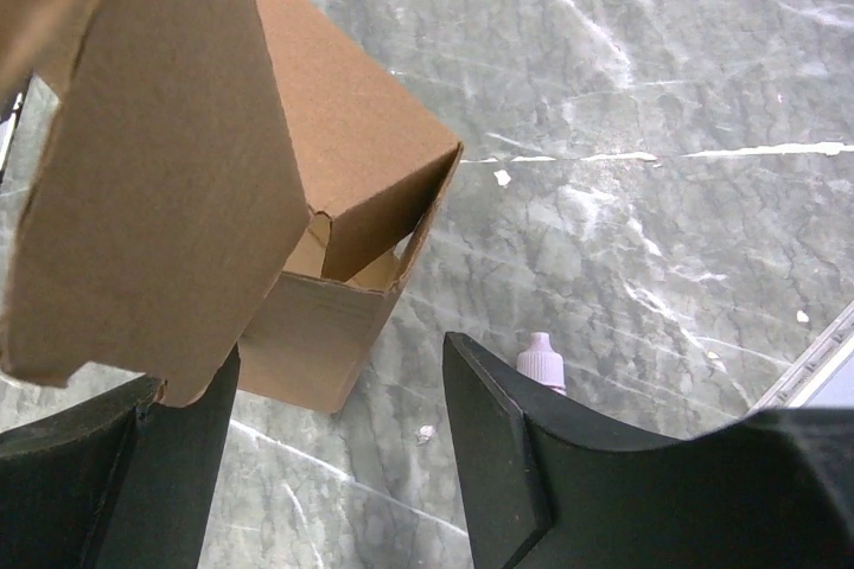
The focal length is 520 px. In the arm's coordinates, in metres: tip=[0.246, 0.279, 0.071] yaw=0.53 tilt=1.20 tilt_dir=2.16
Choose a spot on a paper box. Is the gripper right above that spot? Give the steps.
Paper box: pixel (248, 160)
Going straight down, the gripper lands at: (340, 346)
Gap right in the picture ≈ 0.002 m
Gap up in the picture ≈ 0.012 m
Picture right, in the arm's axes = (cos(yaw), sin(yaw)) = (cos(0.53), sin(0.53)) = (0.863, 0.506)
Picture up, in the arm's axes = (-sin(yaw), cos(yaw)) = (-0.506, 0.863)
Move = gap right × picture right + gap up × picture up = 0.002 × (0.863, 0.506) + 0.012 × (-0.506, 0.863) = (-0.004, 0.011) m
New position = tip + move = (0.246, 0.279) + (-0.004, 0.011) = (0.242, 0.290) m
Length of the move = √((-0.004)² + 0.011²) = 0.012 m
Lined up (within 0.02 m)? 0.012 < 0.02, so yes
